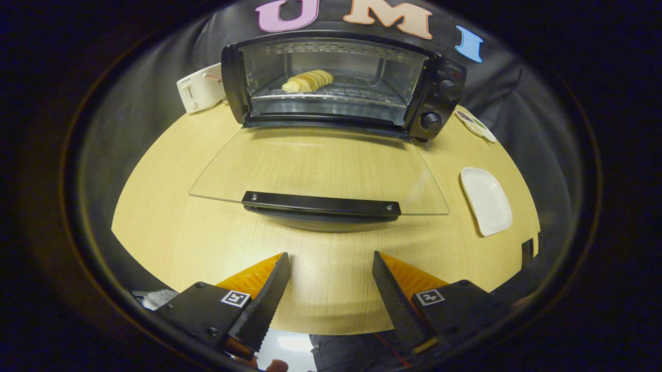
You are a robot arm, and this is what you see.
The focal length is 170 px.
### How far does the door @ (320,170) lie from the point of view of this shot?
0.224m

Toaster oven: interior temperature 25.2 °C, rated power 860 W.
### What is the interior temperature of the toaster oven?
25.2 °C

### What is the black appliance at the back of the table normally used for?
Toasting or baking food

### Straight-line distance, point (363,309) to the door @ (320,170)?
0.198m

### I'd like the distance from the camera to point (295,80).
0.195m

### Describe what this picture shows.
A two-fingered gripper faces an open black toaster oven with a striped yellow and brown item inside, on a light wooden table with a white dish to the right.

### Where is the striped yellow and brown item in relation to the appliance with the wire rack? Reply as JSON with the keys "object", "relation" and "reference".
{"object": "striped yellow and brown item", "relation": "in", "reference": "toaster oven"}

